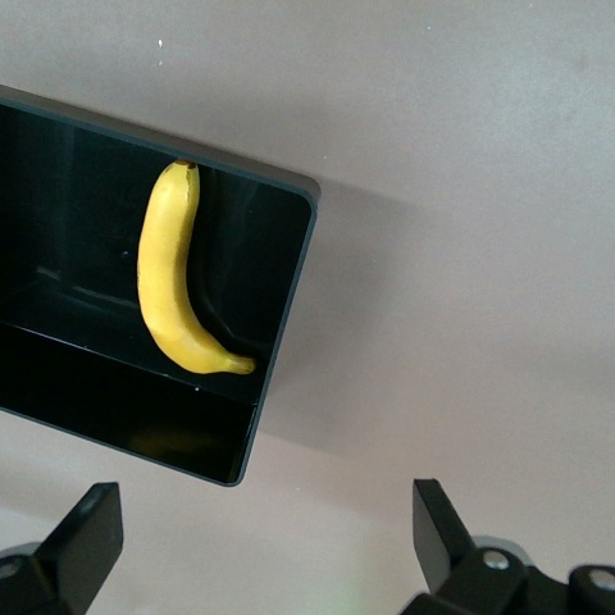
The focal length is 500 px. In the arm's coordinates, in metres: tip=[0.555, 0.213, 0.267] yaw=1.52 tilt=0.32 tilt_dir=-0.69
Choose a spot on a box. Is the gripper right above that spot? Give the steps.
Box: pixel (106, 309)
Spot straight below the gripper: (347, 264)
Gap right in the image ≈ -0.225 m
Gap up in the image ≈ -0.051 m
Image right, in the arm's axes = (cos(yaw), sin(yaw)) = (cos(1.52), sin(1.52)) = (0.051, 0.999)
Image up, in the arm's axes = (-sin(yaw), cos(yaw)) = (-0.999, 0.051)
Move = gap right * image right + gap up * image up = -0.225 * (0.051, 0.999) + (-0.051) * (-0.999, 0.051) = (0.039, -0.227) m
Goal = tip + move = (0.555, 0.213) + (0.039, -0.227) = (0.594, -0.014) m
Distance to move = sqrt(0.039^2 + (-0.227)^2) = 0.230 m
Lined up (within 0.02 m)? 0.230 >= 0.02, so no
